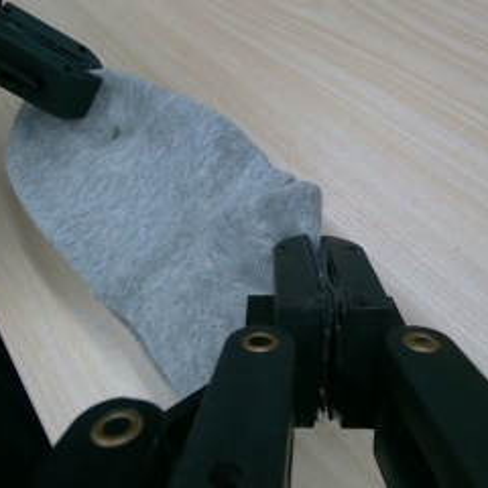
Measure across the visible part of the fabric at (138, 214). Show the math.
True size ≈ 7.8 cm
Edge pixels: (87, 281), (214, 115)
Apparent size = √((214 − 87)² + (281 − 115)²) = 209 px
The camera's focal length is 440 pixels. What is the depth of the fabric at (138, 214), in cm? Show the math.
Distance = focal length × true size ÷ apparent size = 440 × 7.8 ÷ 209 = 16.4 cm
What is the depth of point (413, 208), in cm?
18.7
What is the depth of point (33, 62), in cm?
16.1
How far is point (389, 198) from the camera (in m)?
0.192
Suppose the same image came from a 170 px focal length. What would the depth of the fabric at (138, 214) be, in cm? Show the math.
Distance = focal length × true size ÷ apparent size = 170 × 7.8 ÷ 209 = 6.3 cm
